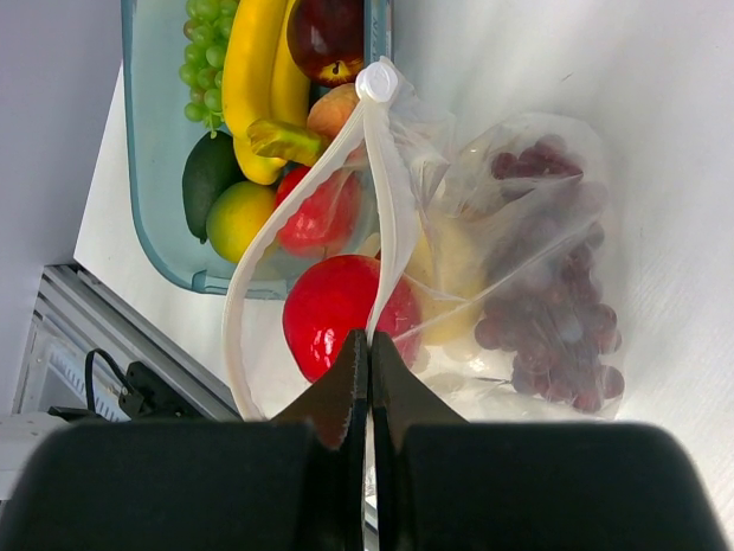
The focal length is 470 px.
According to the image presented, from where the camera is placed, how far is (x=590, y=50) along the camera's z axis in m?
0.318

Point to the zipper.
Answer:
[393,204]

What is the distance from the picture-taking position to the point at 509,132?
0.339 meters

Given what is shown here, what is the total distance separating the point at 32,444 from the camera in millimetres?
360

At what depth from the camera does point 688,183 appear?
0.979ft

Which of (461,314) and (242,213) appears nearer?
(461,314)

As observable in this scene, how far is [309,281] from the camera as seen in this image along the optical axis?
0.245 m

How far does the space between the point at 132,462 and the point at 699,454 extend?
38.2cm

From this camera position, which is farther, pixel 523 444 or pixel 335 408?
pixel 335 408

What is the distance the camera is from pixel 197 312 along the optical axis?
1.680 feet

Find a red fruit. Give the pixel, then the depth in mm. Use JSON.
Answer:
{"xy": [336, 303], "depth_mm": 232}

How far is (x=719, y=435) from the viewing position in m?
0.301

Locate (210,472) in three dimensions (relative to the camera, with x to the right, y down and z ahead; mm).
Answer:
(-11, 14, 32)

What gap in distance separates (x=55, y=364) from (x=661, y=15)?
774 millimetres

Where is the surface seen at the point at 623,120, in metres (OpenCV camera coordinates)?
(0.176, -0.106, 0.313)

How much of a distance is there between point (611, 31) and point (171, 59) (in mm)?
372

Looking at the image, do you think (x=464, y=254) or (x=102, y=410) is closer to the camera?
(x=464, y=254)

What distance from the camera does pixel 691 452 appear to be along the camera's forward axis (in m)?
0.309

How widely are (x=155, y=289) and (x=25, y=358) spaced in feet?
1.002
